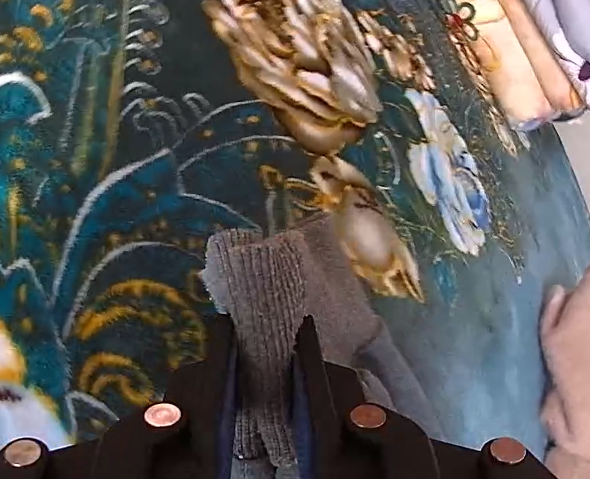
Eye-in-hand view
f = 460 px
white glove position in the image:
white glove not visible
the bed @ (72,100) camera range (cm):
16
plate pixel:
no plate visible
est. distance the surface at (440,167) to the surface at (194,297) (cm):
35
